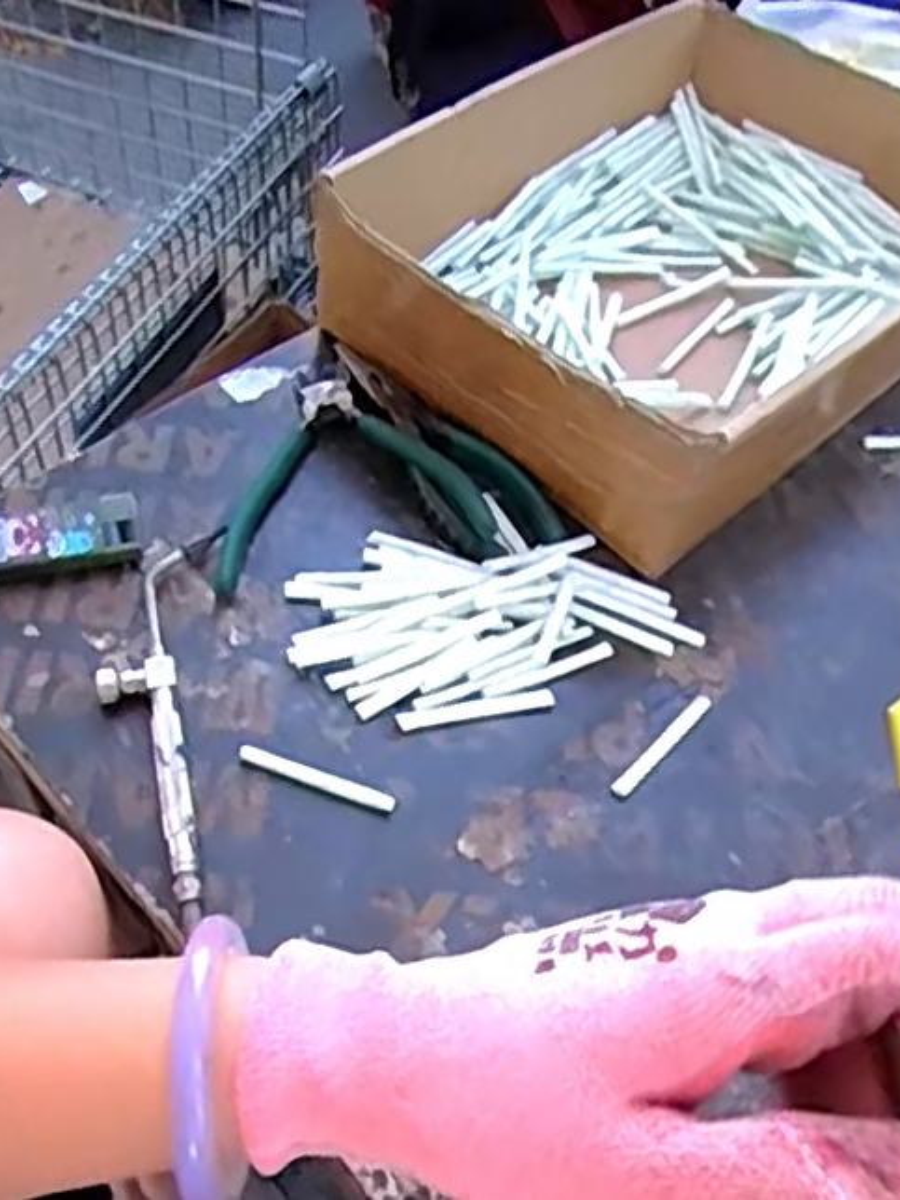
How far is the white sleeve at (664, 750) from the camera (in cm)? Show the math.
Opposite edges: (709, 697), (614, 796)
Actual size ≈ 5.7 cm
Size in pixels = √((709 - 614)² + (796 - 697)²) = 137 px
Focal length ≈ 1090 px
Distance from the camera = focal length · actual size / size in pixels = 1090 · 5.7 / 137 = 45.4 cm
